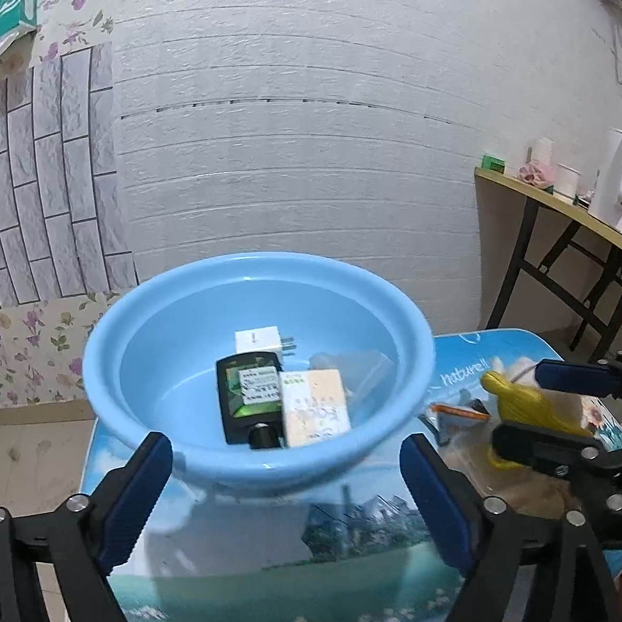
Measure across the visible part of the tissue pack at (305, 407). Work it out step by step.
Actual size: about 4.7 cm
Edges: (282, 410), (346, 402)
Size in the image = sqrt((346 - 282)^2 + (410 - 402)^2) = 64 px
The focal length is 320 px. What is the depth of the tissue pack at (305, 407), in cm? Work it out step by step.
Distance from the camera = focal length * actual size / size in the image = 320 * 4.7 / 64 = 23.5 cm
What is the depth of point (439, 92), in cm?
52.4
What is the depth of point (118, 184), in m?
0.548
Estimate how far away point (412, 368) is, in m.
0.193
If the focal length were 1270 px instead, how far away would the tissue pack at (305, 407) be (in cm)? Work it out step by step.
Distance from the camera = focal length * actual size / size in the image = 1270 * 4.7 / 64 = 93.3 cm
